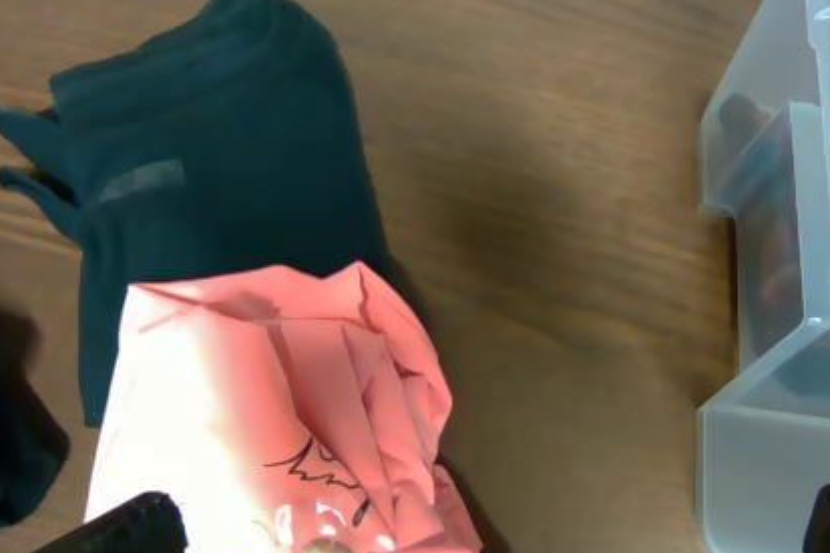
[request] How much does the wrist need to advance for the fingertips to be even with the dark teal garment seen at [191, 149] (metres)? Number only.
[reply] 0.20
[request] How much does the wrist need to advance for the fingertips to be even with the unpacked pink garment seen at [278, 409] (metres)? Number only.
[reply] 0.10
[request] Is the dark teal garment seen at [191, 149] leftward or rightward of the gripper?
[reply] left
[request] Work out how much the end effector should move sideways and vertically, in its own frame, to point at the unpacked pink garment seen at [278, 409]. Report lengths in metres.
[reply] left by 0.06 and down by 0.05
